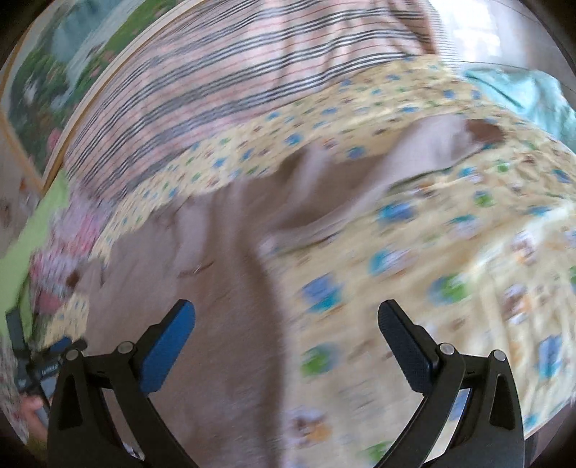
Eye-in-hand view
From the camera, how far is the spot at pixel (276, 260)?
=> Estimated at 223 millimeters.
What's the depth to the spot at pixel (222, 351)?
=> Around 194 millimeters.
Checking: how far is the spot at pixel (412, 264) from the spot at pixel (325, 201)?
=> Roughly 121 millimeters.
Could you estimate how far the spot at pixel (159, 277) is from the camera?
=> It's roughly 305 millimeters from the lens.
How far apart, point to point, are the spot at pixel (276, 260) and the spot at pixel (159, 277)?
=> 210 millimeters
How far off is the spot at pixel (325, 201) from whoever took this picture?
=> 248 millimeters.
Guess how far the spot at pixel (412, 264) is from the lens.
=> Looks like 169 millimeters.
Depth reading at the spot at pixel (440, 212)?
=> It's roughly 178 millimeters from the lens.
